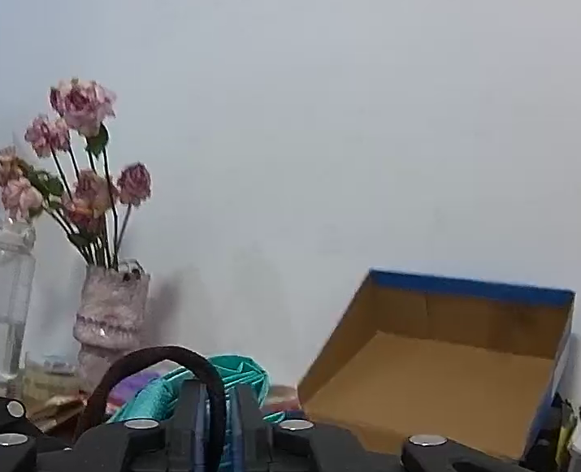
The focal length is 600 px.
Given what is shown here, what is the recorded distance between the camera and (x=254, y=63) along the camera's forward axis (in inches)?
43.80

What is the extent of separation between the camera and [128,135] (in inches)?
50.63

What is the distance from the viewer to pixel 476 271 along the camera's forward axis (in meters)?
0.806

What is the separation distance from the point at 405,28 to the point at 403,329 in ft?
1.574

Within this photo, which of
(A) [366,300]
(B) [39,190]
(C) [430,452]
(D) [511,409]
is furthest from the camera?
(B) [39,190]

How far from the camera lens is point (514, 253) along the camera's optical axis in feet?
2.554

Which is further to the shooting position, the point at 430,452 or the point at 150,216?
the point at 150,216

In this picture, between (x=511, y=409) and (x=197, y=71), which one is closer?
(x=511, y=409)

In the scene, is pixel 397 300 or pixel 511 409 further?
pixel 397 300

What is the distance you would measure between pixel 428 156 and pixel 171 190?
0.527 m

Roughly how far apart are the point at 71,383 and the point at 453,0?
86.3 cm

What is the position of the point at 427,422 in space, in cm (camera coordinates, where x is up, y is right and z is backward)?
(-21.0, 15.8, -65.2)

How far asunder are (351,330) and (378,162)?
0.904ft

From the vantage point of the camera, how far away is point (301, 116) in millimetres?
1028

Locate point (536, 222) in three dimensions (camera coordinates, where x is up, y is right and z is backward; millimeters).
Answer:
(20, 333, -768)

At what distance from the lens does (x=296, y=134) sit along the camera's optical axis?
102.6cm

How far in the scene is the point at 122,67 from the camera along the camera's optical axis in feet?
4.442

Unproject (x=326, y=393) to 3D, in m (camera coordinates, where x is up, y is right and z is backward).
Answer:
(-0.196, 0.047, -0.736)

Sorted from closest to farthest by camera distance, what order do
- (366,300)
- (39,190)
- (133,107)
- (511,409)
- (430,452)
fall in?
(430,452), (511,409), (366,300), (39,190), (133,107)

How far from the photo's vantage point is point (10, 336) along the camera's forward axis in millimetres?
942

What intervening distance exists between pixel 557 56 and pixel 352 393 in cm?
54.8

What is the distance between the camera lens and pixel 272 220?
1.022m

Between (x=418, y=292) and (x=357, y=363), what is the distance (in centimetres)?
12.7
